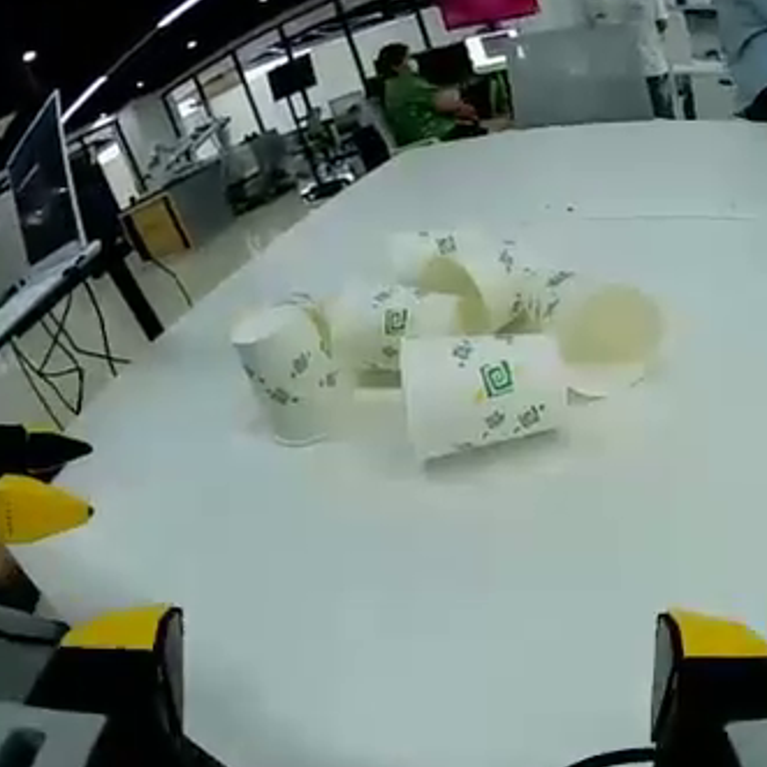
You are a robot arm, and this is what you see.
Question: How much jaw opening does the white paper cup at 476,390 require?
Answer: 5.8 cm

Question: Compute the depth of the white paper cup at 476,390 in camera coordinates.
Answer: 24.6 cm

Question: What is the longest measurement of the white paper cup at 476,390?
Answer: 8.3 cm

